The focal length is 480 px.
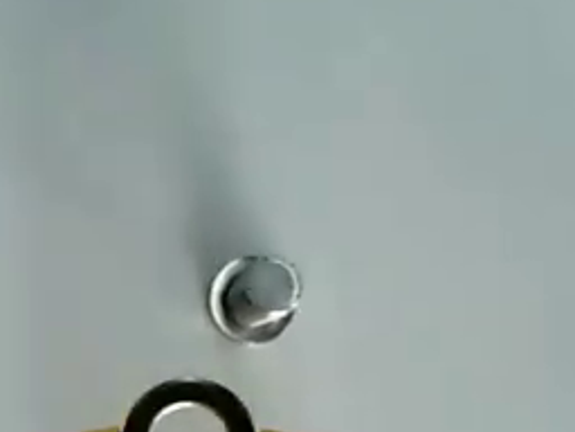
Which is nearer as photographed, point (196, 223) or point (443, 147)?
point (196, 223)

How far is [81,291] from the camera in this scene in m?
0.188

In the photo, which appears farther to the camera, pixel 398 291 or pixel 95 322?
pixel 398 291

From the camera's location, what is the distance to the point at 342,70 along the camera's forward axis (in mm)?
245

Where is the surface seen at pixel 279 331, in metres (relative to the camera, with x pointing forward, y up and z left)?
(0.195, -0.048, 0.002)

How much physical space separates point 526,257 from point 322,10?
176 mm

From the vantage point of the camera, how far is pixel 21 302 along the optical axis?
0.592 ft

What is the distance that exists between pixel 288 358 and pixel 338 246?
0.055 metres

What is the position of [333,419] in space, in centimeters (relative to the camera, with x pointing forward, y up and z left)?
(19.6, -8.8, -2.4)

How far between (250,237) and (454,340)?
0.111 metres

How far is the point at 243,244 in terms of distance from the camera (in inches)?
8.22

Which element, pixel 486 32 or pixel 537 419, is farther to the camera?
pixel 486 32

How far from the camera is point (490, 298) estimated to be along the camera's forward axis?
22.8cm

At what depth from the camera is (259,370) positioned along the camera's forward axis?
0.195 meters

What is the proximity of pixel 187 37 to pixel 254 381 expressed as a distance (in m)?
0.172

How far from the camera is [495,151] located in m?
0.253

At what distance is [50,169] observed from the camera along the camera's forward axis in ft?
0.653
